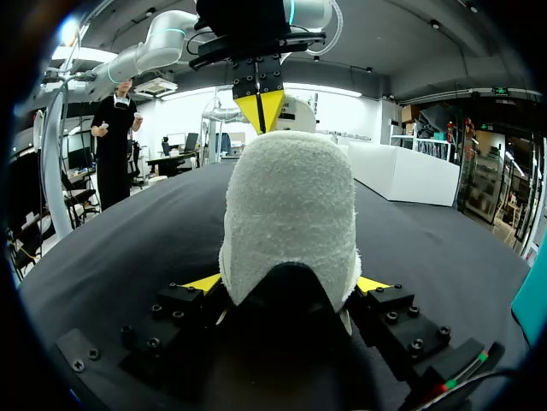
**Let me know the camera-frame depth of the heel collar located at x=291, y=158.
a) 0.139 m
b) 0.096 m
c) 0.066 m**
c

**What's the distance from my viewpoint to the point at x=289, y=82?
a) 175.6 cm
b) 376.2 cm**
b

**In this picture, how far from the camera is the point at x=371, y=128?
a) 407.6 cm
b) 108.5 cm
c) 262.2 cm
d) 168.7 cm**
a

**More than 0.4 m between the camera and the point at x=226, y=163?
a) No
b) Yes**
b

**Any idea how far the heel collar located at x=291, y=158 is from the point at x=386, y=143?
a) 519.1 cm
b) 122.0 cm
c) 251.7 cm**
a

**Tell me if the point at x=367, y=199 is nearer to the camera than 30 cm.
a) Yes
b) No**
b

